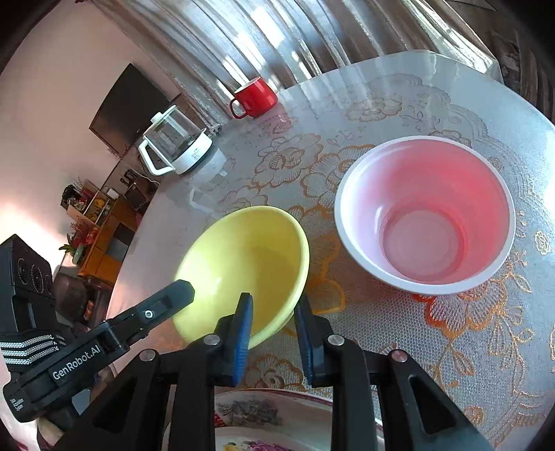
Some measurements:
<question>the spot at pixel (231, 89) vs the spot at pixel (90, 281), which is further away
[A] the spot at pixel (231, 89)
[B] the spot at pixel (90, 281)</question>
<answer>B</answer>
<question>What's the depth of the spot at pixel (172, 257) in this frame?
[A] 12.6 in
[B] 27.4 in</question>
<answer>A</answer>
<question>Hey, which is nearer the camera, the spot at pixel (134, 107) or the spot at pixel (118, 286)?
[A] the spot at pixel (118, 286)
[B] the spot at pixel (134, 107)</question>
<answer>A</answer>
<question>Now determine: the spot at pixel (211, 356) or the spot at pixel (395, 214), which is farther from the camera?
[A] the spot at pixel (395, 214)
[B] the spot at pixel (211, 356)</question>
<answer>A</answer>
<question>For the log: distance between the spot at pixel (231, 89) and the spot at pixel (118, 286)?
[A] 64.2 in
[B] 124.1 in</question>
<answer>A</answer>
